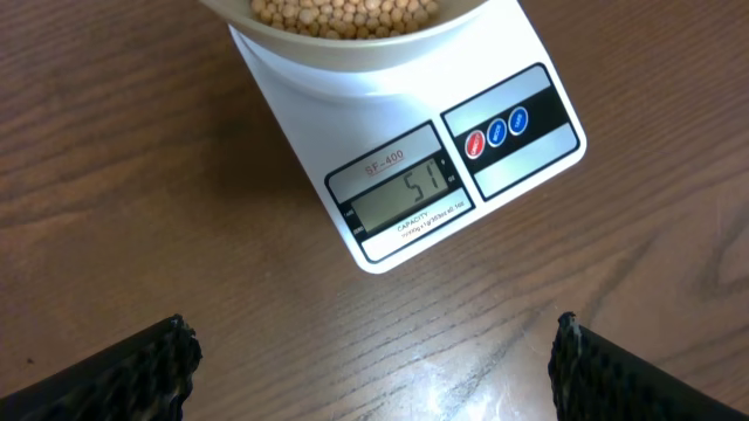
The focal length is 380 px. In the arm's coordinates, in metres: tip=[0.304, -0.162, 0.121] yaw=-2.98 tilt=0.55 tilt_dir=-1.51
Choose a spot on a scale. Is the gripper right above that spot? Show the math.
Scale: at (427, 138)
Going straight down, the gripper lands at: (361, 290)
Offset right in the image ≈ 0.035 m
Offset up in the image ≈ 0.085 m
Image right, in the arm's axes = (cos(yaw), sin(yaw)) = (cos(-2.98), sin(-2.98)) = (-0.987, -0.161)
Image up, in the arm's axes = (-sin(yaw), cos(yaw)) = (0.161, -0.987)
Move = offset right · image right + offset up · image up = 0.035 · (-0.987, -0.161) + 0.085 · (0.161, -0.987) = (-0.021, -0.090) m
New position = tip + move = (0.304, -0.162) + (-0.021, -0.090) = (0.283, -0.252) m
Length of the move = √((-0.021)² + (-0.090)²) = 0.092 m
Lined up (within 0.02 m)? 0.092 ≥ 0.02, so no
